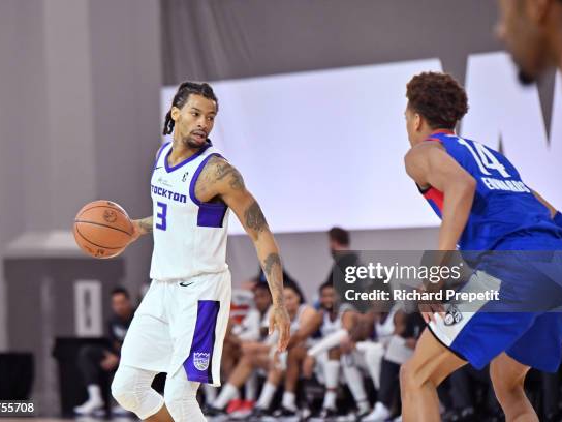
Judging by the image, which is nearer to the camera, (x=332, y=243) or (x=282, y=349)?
(x=282, y=349)

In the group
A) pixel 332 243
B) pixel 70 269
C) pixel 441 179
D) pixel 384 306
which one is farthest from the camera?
pixel 70 269

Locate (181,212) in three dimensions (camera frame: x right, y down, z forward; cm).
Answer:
(-45, 1, 828)

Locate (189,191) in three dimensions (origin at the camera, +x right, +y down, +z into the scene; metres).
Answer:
(-0.41, -0.08, 8.20)

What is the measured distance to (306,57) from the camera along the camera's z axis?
18698 mm

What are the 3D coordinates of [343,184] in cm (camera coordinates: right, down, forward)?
(60, -25, 1783)

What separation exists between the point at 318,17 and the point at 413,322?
506 centimetres

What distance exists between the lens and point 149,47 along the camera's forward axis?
19837mm

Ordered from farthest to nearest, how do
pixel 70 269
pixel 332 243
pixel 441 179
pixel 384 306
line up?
pixel 70 269, pixel 332 243, pixel 384 306, pixel 441 179

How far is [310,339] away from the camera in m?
15.6

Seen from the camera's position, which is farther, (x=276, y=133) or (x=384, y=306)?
(x=276, y=133)

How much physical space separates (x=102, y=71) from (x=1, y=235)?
2052mm

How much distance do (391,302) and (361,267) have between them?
60cm

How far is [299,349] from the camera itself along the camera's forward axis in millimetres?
15567

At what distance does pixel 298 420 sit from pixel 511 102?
10.8 ft

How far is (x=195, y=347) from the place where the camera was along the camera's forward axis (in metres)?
7.97

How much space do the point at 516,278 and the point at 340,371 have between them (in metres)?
8.34

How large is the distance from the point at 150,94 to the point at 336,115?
9.03ft

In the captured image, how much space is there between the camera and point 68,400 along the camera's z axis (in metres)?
17.8

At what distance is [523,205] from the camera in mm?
7336

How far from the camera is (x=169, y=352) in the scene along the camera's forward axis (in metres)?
8.20

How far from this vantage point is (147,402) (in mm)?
8160

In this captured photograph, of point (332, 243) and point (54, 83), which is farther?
point (54, 83)
